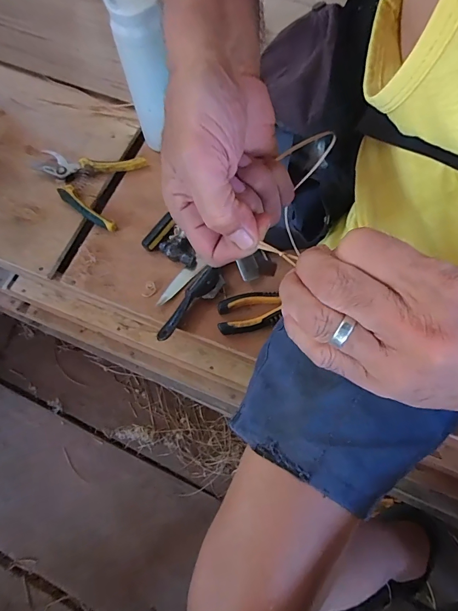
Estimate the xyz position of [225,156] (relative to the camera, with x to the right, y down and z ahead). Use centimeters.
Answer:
(-0.2, -8.4, 20.3)

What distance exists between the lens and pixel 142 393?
0.780 m

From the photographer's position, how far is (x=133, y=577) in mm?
646

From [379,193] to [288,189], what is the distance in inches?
3.38

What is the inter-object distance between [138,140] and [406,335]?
2.016ft

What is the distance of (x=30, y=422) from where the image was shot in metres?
0.738

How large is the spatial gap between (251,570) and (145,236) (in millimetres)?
433

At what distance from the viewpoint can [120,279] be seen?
1.737ft

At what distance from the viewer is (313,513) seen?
12.34 inches

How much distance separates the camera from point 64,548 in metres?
0.667

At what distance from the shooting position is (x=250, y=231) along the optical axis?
0.216 meters

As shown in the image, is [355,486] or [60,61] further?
[60,61]

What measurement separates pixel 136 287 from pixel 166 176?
1.056 ft

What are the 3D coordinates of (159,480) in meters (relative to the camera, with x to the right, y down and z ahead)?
(-0.137, 0.345, 0.707)

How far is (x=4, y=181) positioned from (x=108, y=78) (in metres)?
0.246

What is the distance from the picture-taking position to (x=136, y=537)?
67.5 cm

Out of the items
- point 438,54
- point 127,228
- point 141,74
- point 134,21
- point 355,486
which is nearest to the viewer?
point 438,54

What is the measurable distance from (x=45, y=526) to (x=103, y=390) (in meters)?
0.264

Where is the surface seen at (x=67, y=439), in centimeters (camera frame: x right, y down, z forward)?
(-32.9, 27.2, 72.8)

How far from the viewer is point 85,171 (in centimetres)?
57.6

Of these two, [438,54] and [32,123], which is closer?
[438,54]

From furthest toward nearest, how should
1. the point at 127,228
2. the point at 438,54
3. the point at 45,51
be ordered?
the point at 45,51 → the point at 127,228 → the point at 438,54

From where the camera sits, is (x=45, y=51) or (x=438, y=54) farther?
(x=45, y=51)
